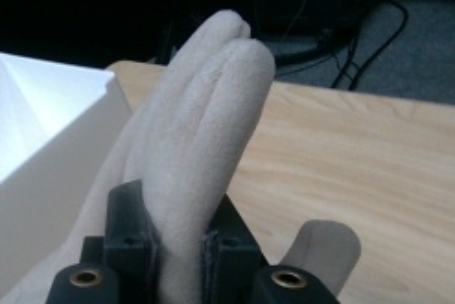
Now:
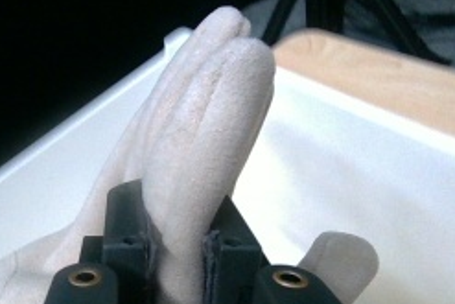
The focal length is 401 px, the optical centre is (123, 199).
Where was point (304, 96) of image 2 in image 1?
[40, 66]
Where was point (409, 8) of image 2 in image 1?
hidden
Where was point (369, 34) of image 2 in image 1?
hidden
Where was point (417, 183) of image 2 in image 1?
[78, 89]
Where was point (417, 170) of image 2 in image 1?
[73, 82]
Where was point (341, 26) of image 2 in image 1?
hidden
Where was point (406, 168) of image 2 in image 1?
[72, 83]
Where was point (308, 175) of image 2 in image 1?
[65, 111]
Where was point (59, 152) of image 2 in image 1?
out of view
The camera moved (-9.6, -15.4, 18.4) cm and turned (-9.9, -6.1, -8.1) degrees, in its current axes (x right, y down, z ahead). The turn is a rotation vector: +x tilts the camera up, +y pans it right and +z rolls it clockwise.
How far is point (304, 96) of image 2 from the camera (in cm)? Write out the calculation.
Match in image 1: (40, 66)
Lens distortion: small
With the camera's turn undone = (40, 66) rotated by (9.9, 6.1, 8.1) degrees = (105, -22)
Shift in x = 105 - 304 = -199 px
Pixels from centre = 105 - 123 = -18 px
Depth = (focal length * move right - pixels from centre * move ahead) / shift = (401 * (-9.6) - (-18) * 18.4) / (-199) = (-3849.6 - (-331.2)) / (-199) = -3518.4 / (-199) = 17.7 cm
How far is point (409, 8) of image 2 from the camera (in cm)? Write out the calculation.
Match in image 1: hidden, so can't triangulate
Depth ~ 125.4 cm
